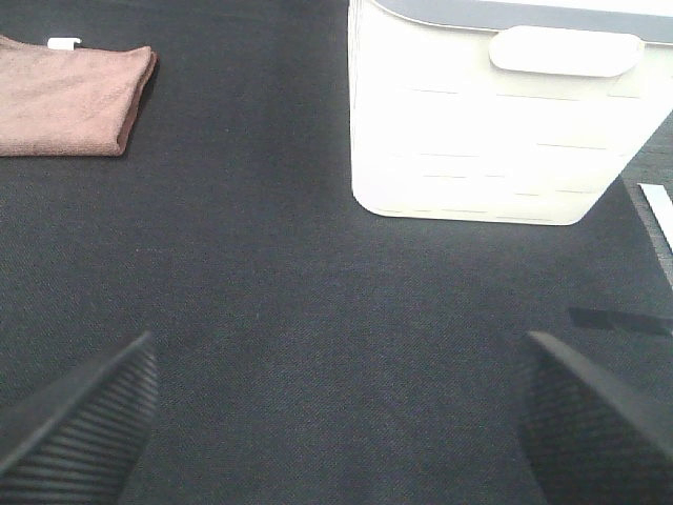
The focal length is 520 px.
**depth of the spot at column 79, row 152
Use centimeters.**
47.7 cm

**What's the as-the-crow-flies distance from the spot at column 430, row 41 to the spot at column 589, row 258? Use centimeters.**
25.0 cm

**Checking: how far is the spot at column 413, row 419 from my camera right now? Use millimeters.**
352 mm

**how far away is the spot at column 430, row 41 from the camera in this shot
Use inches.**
12.4 in

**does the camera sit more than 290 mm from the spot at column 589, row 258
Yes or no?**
yes

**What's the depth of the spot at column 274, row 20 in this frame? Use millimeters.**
661 mm

